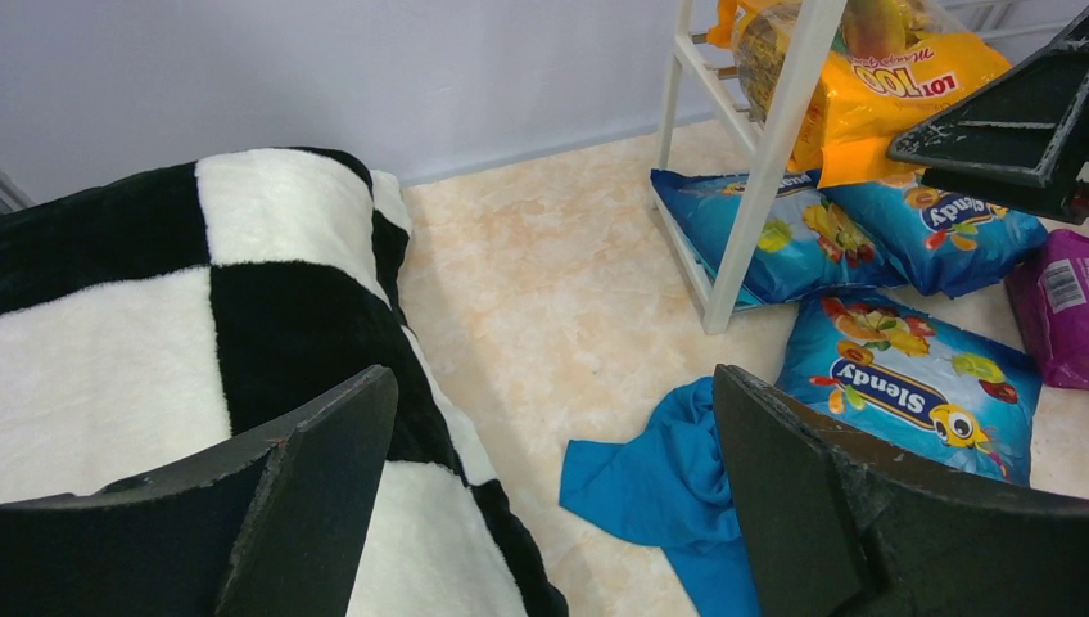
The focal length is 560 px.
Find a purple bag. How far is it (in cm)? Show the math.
Position in the image: (1049, 279)
Opposite edges: (1047, 241), (1047, 383)
Apparent size = 383 - 241 = 142 px
Actual size ~ 12.5 cm
Depth = focal length * actual size / apparent size = 560 * 12.5 / 142 = 49.3 cm
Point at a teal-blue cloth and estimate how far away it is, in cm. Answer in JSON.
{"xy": [645, 487], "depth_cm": 40.5}
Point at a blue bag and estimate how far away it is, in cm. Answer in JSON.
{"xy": [920, 382], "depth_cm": 42.4}
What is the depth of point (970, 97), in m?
0.288
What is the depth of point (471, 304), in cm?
54.2
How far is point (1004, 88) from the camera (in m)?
0.280
